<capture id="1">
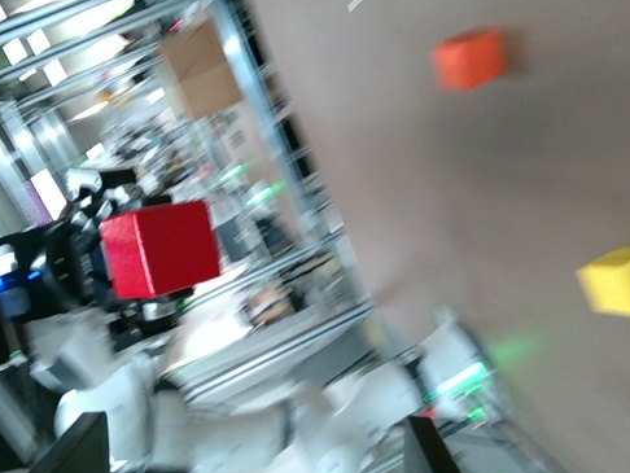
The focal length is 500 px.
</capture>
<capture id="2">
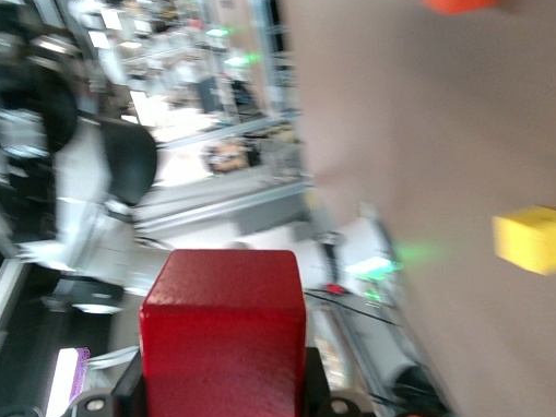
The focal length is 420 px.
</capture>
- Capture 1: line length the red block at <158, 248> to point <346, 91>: 857 millimetres.
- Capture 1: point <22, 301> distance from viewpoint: 373 millimetres.
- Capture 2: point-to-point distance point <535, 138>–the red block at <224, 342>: 455 millimetres.
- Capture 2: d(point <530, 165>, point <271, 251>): 419 millimetres.
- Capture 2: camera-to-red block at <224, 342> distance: 124 millimetres.
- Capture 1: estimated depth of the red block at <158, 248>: 275 millimetres.
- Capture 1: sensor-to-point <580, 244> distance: 585 millimetres.
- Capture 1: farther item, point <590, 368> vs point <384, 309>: Point <384, 309>.
